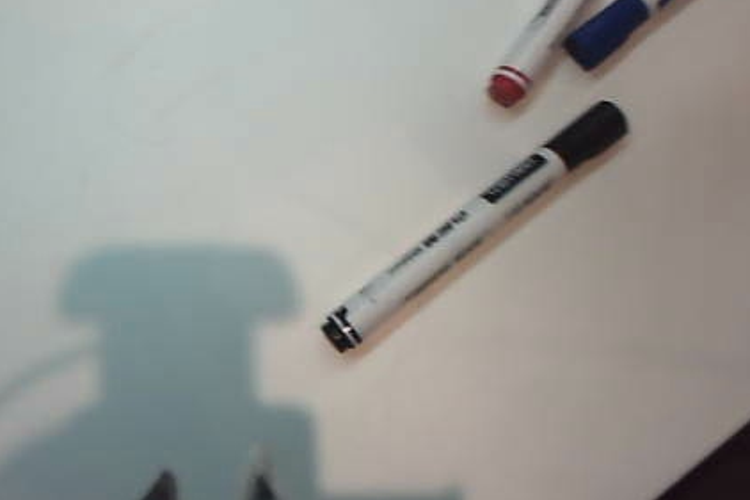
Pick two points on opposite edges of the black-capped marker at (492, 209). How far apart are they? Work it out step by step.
Real size ≈ 14.4 cm
Edge pixels: (328, 339), (619, 111)
Apparent size = √((619 - 328)² + (339 - 111)²) = 370 px
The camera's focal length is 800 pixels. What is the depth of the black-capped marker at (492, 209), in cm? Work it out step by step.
Depth = focal length · real size / apparent size = 800 · 14.4 / 370 = 31.1 cm
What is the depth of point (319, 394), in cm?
31.0
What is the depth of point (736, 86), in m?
0.329
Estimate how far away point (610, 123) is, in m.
0.316
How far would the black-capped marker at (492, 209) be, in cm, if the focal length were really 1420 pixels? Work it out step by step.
Depth = focal length · real size / apparent size = 1420 · 14.4 / 370 = 55.3 cm
